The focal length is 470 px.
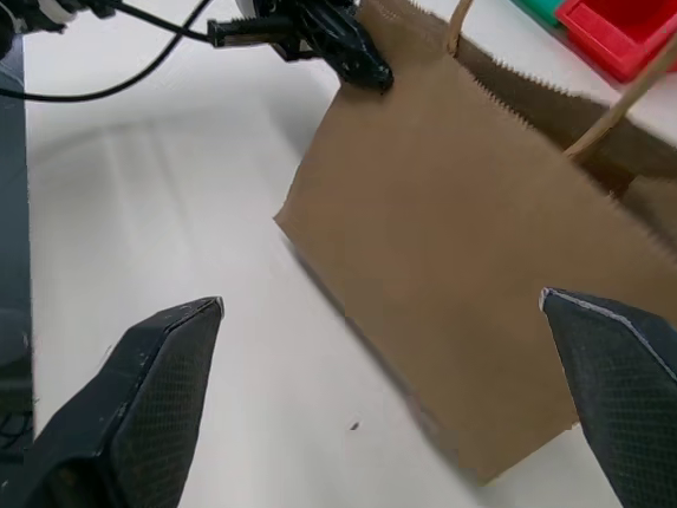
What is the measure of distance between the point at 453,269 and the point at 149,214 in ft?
0.72

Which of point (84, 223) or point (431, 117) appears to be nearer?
point (431, 117)

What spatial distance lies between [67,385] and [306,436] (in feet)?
0.45

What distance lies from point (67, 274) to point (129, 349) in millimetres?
263

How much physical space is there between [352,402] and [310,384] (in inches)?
1.05

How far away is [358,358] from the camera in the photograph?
11.17 inches

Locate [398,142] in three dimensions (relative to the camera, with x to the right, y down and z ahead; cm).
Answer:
(3.0, -5.5, 23.1)

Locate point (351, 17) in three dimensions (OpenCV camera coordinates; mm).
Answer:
(7, -125, 246)

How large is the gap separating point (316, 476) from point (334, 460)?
0.044ft

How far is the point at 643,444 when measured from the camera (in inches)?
2.72

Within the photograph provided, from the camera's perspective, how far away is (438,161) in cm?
21.5

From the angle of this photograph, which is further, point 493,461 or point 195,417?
point 493,461

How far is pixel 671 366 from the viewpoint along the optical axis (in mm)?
65

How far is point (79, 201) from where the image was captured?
32.7 cm

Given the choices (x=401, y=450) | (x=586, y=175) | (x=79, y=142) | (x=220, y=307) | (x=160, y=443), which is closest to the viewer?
(x=160, y=443)

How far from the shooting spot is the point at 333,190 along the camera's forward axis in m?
0.27

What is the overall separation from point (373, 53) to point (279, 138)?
0.529 ft

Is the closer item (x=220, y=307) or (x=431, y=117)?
(x=220, y=307)

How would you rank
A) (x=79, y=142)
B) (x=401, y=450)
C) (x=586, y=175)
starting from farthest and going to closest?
(x=79, y=142)
(x=401, y=450)
(x=586, y=175)

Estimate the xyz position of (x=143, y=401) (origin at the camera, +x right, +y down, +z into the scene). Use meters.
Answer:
(-0.027, 0.020, 0.064)

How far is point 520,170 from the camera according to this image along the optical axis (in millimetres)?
186

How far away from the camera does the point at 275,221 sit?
0.30 metres

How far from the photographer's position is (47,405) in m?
0.25
